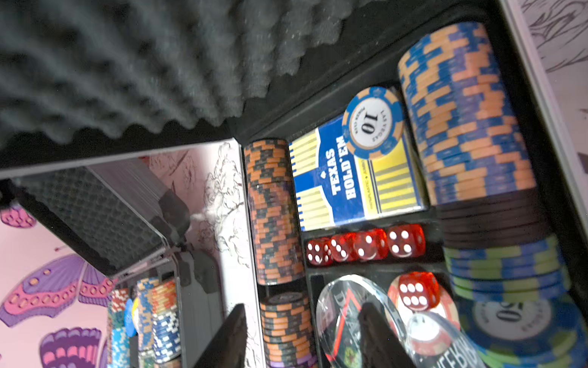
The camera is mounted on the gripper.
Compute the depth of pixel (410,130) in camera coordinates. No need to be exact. approx. 13 centimeters
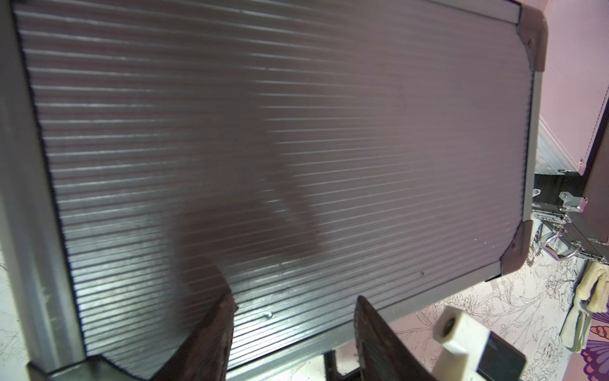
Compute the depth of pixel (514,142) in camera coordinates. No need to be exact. approx. 16 centimeters
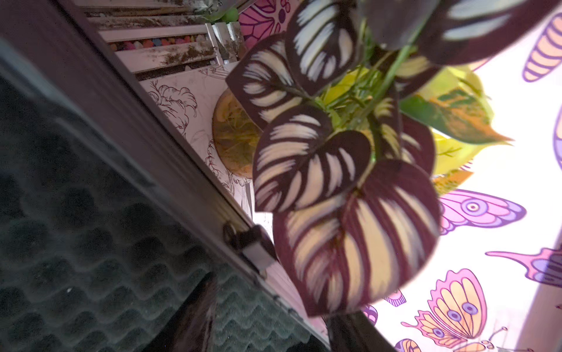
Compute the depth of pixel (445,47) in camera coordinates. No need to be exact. approx. 6 centimeters
